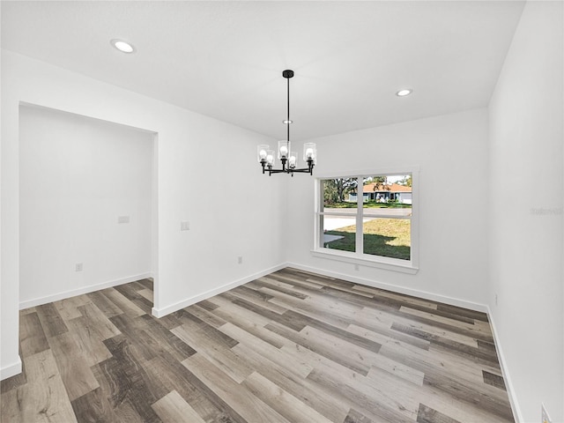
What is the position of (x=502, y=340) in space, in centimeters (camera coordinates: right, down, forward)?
(200, 117, 211)

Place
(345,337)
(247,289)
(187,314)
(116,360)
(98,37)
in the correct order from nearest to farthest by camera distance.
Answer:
(98,37), (116,360), (345,337), (187,314), (247,289)

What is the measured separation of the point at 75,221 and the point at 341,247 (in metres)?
4.56

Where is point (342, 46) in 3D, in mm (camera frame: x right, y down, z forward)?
(486, -1330, 1874)

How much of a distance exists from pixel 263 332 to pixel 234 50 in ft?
9.28

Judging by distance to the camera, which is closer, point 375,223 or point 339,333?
point 339,333

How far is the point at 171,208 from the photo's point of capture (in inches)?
123

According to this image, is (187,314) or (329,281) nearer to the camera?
(187,314)

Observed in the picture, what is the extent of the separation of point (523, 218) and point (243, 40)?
7.76 ft

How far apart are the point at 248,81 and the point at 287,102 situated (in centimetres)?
56

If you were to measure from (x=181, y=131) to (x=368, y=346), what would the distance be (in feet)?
11.4

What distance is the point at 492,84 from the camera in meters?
2.46

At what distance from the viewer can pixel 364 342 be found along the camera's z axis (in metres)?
2.50

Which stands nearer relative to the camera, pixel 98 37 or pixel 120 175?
pixel 98 37

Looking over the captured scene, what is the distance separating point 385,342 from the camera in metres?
2.50

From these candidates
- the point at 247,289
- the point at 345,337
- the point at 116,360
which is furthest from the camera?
the point at 247,289

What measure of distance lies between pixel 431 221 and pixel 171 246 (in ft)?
12.4

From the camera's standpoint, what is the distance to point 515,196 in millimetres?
1714

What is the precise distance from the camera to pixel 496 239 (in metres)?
2.43

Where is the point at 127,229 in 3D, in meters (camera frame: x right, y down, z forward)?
(-2.79, 0.33, 4.20)

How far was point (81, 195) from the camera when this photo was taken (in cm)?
364

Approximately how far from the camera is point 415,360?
2205 mm

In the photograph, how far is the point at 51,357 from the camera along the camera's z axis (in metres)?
2.20
